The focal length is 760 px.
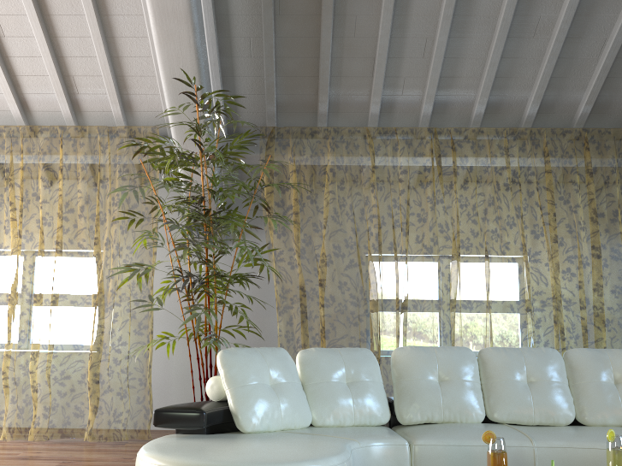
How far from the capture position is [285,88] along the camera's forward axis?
611cm

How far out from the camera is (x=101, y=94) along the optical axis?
615 cm

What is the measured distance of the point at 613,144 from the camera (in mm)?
11596

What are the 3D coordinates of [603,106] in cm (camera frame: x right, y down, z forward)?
(239, -104, 633)

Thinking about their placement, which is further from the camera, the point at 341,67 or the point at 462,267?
the point at 462,267

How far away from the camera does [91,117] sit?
6.37m

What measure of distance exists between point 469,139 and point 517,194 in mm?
1120

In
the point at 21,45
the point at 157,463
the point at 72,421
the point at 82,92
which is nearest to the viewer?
the point at 157,463

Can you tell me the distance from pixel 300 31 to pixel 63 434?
968 centimetres

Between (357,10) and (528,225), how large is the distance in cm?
717

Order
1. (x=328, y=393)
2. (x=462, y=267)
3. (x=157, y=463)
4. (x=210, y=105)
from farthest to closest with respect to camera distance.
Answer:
(x=462, y=267) → (x=210, y=105) → (x=328, y=393) → (x=157, y=463)

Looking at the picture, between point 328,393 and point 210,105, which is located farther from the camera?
point 210,105

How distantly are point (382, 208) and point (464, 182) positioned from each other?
133 centimetres

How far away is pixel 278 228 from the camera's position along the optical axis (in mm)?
12730

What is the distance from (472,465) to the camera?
3626 millimetres

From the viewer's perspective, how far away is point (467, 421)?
13.3 ft

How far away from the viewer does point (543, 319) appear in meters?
11.4

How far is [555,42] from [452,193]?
18.7 ft

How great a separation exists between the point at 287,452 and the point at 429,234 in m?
9.09

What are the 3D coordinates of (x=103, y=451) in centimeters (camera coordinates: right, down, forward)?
(-150, 158, 545)

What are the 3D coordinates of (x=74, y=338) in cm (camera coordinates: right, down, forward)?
(-426, 189, 1347)

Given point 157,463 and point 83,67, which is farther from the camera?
point 83,67

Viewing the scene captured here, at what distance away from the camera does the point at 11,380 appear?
13260mm
